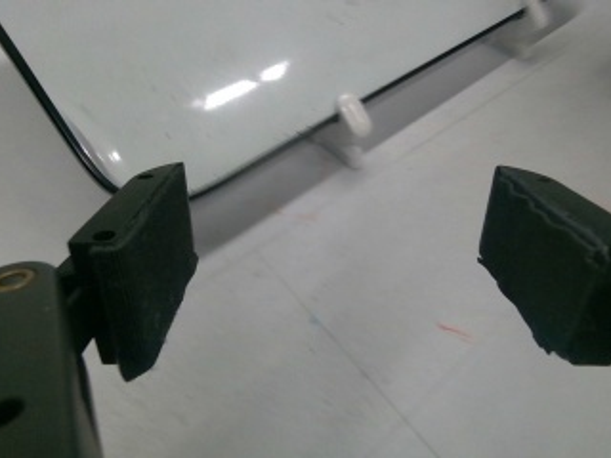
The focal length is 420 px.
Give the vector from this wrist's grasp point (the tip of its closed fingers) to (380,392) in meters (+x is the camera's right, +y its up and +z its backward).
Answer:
(0.021, -0.065, -0.046)

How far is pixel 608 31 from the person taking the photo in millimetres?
317

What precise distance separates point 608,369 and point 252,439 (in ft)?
0.463

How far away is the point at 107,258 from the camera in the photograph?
75 mm

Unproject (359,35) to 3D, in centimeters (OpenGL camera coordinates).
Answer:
(2.7, 9.8, -20.8)

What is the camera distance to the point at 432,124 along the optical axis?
244mm

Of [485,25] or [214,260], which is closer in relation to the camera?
[214,260]

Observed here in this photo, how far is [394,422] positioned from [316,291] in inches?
2.32

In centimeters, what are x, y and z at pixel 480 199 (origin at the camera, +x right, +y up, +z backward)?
(9.0, 1.5, -21.1)

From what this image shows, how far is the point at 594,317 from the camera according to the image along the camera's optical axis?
0.076 metres

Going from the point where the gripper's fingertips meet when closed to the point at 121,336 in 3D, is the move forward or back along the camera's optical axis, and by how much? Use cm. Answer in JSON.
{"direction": "back", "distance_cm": 2.7}

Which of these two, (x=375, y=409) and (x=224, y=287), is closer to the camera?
(x=375, y=409)

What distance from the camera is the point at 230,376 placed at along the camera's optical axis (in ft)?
0.507

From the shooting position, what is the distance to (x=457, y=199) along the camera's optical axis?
21.0cm

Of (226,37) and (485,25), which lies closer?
(226,37)

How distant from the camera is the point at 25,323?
0.062 meters

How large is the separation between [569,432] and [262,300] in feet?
0.410

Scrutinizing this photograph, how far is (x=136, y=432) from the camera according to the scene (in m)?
0.142

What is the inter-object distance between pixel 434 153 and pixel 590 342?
6.52 inches

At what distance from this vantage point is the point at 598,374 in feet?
0.525

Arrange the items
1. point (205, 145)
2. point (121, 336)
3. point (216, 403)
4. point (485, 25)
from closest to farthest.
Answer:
point (121, 336), point (216, 403), point (205, 145), point (485, 25)

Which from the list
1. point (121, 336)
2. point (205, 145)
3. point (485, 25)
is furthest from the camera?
point (485, 25)

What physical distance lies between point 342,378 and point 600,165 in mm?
194

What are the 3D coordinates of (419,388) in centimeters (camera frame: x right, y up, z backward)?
(4.3, -6.0, -15.5)

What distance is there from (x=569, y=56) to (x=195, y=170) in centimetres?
28.7

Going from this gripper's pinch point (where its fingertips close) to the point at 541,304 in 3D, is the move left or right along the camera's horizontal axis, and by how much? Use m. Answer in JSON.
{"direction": "right", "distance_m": 0.044}

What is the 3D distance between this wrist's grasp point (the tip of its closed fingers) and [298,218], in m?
0.092
